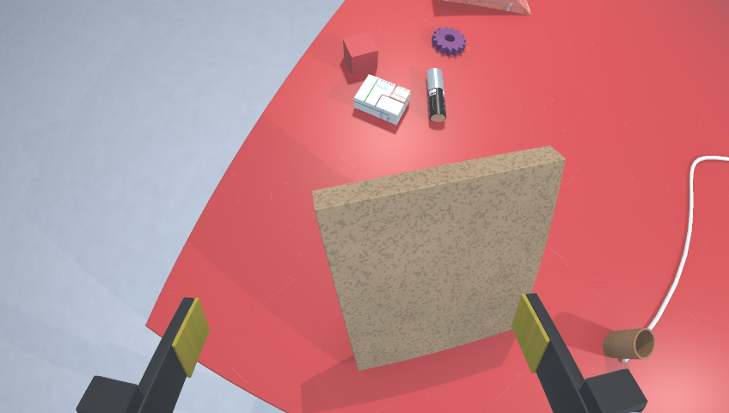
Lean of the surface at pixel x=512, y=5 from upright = 0 degrees
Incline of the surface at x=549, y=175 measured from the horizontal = 55 degrees
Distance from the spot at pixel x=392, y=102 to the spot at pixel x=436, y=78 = 0.064m
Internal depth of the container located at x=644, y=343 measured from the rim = 0.053m
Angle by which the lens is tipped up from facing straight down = 19 degrees
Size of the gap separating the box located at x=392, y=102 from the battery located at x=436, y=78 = 0.021m
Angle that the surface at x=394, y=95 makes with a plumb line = 90 degrees
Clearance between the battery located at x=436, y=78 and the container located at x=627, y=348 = 0.296m
